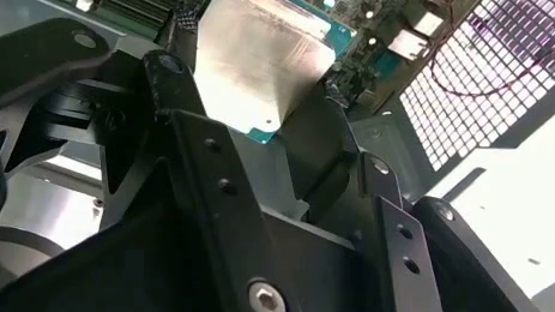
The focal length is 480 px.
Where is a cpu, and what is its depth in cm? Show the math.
Pixel: (263, 65)
Opposite edges: (197, 25), (309, 87)
Span in the image = √((309 - 197)² + (87 - 25)²) = 128 px
Physical span ≈ 4.1 cm
Distance from the camera = focal length · physical span / span in the image = 480 · 4.1 / 128 = 15.4 cm
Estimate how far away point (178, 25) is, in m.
0.133
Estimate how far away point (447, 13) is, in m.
0.312
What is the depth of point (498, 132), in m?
0.241
